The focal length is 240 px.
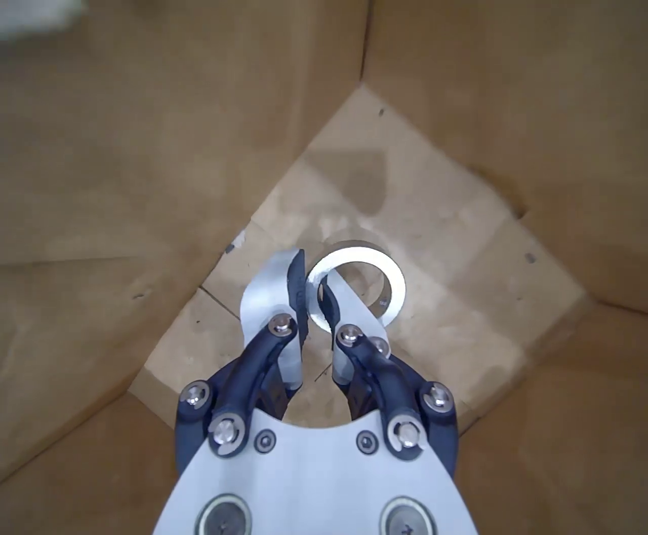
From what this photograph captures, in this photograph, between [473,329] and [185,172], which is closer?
[185,172]

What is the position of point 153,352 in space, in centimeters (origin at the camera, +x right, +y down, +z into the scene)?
(-12.7, 6.2, 18.5)

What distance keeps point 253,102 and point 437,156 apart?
11.9cm

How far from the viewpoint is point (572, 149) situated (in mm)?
84

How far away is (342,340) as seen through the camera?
86mm

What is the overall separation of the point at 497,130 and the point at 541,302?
0.391 feet

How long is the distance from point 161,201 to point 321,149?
0.11 meters

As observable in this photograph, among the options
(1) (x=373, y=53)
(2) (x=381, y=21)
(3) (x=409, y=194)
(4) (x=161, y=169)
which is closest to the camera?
(4) (x=161, y=169)

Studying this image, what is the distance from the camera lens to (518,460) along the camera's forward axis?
5.10 inches

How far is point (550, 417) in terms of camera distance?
13.0 centimetres

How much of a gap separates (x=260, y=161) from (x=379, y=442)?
12.7 cm

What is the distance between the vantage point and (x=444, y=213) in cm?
15.4

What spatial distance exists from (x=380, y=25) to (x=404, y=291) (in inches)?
5.33

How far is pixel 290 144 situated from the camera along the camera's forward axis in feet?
0.45

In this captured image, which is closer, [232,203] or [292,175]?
[232,203]

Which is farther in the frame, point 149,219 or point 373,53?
point 373,53

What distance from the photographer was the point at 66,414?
124 millimetres

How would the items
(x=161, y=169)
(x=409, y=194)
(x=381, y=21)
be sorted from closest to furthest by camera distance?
(x=161, y=169) → (x=381, y=21) → (x=409, y=194)

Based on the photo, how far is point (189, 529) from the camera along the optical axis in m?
0.04

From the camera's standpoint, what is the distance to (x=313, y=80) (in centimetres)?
10.6

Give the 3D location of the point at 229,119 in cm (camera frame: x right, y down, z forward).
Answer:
(-3.0, -5.4, 8.3)

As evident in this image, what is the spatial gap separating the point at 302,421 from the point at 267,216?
153mm

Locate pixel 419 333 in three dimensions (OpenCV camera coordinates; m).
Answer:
(0.072, 0.042, 0.166)
